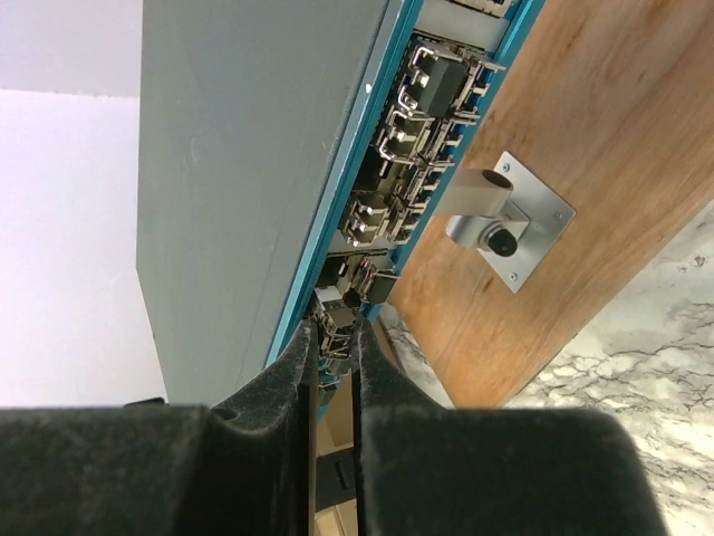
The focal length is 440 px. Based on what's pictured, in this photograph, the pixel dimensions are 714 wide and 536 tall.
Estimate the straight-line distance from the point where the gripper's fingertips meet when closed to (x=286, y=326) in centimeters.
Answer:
2.0

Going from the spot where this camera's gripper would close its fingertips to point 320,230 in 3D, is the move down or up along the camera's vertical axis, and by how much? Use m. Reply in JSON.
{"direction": "up", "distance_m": 0.031}

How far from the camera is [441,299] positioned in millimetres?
529

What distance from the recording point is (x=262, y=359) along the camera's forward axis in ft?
0.565

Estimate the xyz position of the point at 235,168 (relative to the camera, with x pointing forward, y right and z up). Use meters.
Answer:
(0.176, -0.050, 0.042)

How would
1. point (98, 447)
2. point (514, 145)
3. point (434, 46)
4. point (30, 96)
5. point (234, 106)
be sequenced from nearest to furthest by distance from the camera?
point (98, 447) → point (434, 46) → point (234, 106) → point (514, 145) → point (30, 96)

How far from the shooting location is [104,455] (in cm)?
3.2

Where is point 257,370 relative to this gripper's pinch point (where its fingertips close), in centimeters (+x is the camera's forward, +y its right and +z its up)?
(2.9, -3.6, -2.1)

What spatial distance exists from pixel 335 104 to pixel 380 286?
59 mm

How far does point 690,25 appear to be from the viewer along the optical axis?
11.27 inches

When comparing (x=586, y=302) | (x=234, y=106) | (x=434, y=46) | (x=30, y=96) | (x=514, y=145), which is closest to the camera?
(x=434, y=46)

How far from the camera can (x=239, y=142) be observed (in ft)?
0.561

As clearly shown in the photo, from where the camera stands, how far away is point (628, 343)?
35.0 centimetres

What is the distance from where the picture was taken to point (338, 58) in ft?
0.355

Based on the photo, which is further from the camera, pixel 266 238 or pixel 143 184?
pixel 143 184

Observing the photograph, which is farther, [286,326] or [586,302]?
[586,302]

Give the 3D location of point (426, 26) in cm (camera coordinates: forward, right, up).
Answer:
(9.7, 1.5, 5.5)

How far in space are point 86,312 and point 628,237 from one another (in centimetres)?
76.7

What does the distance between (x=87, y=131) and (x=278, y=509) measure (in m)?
0.833

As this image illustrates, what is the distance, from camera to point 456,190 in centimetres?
33.5

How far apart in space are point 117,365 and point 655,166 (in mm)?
793

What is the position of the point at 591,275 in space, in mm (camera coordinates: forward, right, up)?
(359, 191, -3)

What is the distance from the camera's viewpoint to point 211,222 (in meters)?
0.213

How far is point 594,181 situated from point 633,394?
0.175m

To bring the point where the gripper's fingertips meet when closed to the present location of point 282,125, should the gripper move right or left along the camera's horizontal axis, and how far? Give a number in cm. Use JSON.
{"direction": "left", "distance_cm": 1.9}

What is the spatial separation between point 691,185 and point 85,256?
2.624 ft
